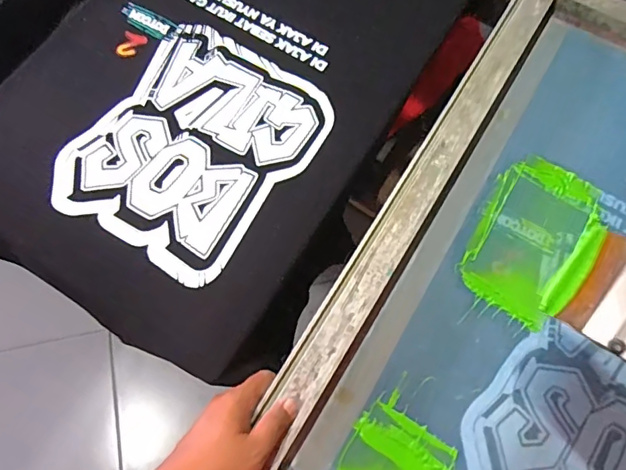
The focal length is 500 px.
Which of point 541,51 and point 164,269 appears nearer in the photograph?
point 164,269

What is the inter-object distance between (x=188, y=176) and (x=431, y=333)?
11.42 inches

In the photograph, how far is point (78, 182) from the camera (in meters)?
0.51

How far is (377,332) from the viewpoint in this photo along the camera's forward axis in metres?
0.48

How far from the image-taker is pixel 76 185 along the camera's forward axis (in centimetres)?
51.2

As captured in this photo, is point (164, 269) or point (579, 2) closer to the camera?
point (164, 269)

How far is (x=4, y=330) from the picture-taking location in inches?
54.05

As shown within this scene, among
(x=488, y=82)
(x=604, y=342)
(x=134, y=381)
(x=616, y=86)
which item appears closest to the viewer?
(x=604, y=342)

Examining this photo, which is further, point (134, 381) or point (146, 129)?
point (134, 381)

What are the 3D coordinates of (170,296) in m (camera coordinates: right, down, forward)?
(-0.140, 0.059, 0.484)

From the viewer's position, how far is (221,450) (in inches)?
15.55

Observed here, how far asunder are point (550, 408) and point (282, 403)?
9.47 inches

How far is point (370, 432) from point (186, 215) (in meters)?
0.27

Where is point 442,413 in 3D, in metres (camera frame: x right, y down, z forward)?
(0.113, 0.157, 0.466)

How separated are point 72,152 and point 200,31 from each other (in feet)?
0.68

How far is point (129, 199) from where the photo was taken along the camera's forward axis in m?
0.51

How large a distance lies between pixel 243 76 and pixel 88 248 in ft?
0.84

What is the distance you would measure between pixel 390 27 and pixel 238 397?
0.45m

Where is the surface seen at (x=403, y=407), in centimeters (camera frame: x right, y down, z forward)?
(7.9, 15.3, 46.4)

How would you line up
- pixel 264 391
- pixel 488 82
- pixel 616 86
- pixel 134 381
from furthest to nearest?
1. pixel 134 381
2. pixel 616 86
3. pixel 488 82
4. pixel 264 391

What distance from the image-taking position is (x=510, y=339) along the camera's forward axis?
0.49 metres

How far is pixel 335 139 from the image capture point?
0.54 meters

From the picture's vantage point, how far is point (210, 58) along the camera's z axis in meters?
0.57
